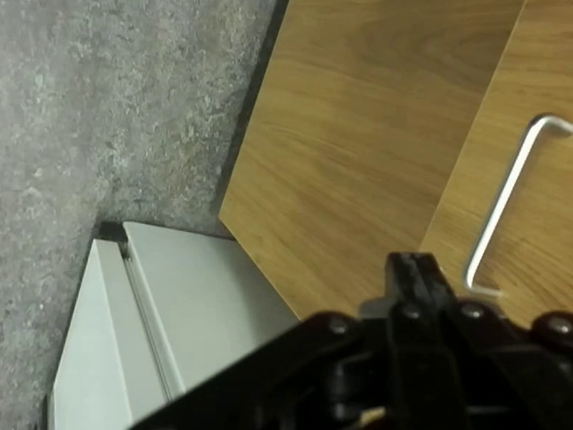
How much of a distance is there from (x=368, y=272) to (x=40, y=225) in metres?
0.697

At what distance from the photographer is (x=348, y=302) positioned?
1.791 ft

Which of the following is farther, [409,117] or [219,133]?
[219,133]

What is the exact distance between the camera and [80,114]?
3.097ft

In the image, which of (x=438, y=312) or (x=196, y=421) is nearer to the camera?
(x=196, y=421)

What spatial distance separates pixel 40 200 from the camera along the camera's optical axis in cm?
96.8

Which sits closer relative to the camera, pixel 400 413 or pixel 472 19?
pixel 400 413

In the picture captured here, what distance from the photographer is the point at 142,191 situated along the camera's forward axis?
3.363 ft

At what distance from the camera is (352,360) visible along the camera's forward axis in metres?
0.118

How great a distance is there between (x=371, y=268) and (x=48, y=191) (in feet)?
2.228

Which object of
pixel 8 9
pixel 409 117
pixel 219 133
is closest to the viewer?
pixel 409 117

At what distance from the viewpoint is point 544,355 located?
100mm

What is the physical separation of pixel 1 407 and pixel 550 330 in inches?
46.96

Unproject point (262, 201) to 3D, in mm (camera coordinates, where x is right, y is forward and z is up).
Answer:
(-35, 802, 21)

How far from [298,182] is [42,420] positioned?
29.90 inches

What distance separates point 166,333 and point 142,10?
57.2 cm

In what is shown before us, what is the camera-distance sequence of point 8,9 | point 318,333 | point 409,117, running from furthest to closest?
point 8,9 > point 409,117 > point 318,333

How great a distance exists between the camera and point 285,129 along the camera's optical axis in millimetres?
793

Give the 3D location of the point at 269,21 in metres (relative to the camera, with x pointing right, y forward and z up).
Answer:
(-0.032, 1.006, 0.365)

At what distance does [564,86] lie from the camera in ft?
0.970

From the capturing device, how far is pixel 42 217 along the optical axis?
978mm

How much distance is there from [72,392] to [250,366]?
82.7 centimetres

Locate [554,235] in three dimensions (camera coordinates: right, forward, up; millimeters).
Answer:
(145, 280, -11)
